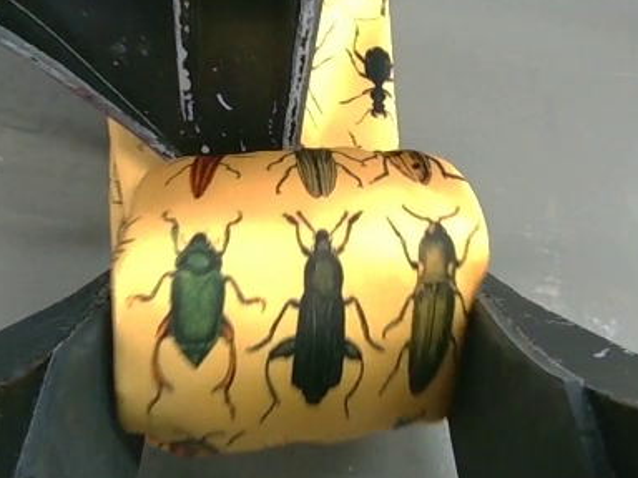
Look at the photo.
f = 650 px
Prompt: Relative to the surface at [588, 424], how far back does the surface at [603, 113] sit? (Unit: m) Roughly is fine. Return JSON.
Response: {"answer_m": 0.12}

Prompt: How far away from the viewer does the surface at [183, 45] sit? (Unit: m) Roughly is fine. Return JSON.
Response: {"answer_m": 0.11}

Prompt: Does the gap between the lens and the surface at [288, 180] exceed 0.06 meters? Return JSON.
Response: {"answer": true}

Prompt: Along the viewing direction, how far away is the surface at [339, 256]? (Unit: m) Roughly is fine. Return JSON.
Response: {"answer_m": 0.11}

